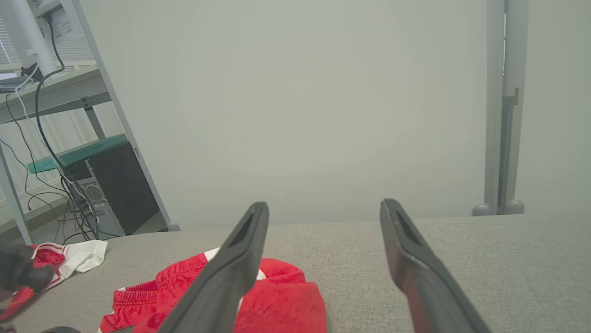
How much distance separates the camera from pixel x=418, y=46?
21.9 inches
Measure pixel x=418, y=46 to pixel x=280, y=149, straight line.
15.4 inches
Guess how far pixel x=489, y=289 is from the lens.
9.6 inches
Can you tell how much farther the camera is from pixel x=129, y=43 than from pixel x=319, y=88?
4.5 inches
distance camera pixel x=280, y=149
28.9 inches
So which is further, pixel x=381, y=72 or pixel x=527, y=289?
pixel x=381, y=72
